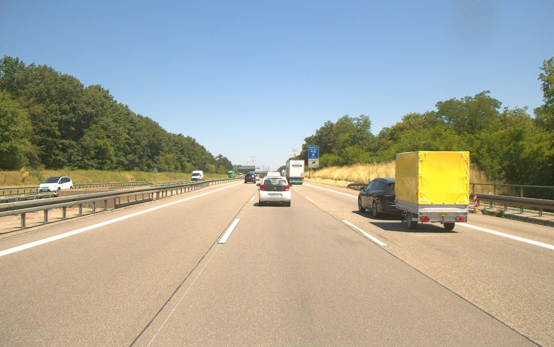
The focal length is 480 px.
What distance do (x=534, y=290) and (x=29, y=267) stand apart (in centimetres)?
769

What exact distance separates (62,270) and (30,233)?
5599 mm

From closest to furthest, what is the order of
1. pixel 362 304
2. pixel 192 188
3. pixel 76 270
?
pixel 362 304 < pixel 76 270 < pixel 192 188

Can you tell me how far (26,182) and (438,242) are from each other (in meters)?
56.5

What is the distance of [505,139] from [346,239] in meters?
31.2

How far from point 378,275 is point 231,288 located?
2.42 metres

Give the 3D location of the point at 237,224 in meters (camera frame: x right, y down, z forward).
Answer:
(-1.23, 1.50, 14.78)

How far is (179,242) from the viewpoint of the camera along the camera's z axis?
1082 centimetres

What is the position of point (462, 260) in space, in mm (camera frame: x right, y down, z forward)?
(3539, 1569, 9027)

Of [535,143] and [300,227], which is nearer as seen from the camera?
[300,227]

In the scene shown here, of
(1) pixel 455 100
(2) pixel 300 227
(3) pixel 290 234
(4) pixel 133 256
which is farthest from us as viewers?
(1) pixel 455 100

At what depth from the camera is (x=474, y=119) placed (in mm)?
56882

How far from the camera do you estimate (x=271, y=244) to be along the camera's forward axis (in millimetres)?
10797

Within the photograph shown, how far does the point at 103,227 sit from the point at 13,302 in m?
8.17

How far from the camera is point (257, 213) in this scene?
62.7ft

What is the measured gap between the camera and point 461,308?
5711 mm

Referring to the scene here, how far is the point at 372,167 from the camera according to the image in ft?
227

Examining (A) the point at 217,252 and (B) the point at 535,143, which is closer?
(A) the point at 217,252

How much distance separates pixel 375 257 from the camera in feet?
29.7

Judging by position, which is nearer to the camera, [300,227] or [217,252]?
[217,252]

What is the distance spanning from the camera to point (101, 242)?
35.2 feet

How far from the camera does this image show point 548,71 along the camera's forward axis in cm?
3567

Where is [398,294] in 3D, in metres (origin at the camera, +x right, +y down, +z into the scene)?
(1.60, 1.52, 6.27)
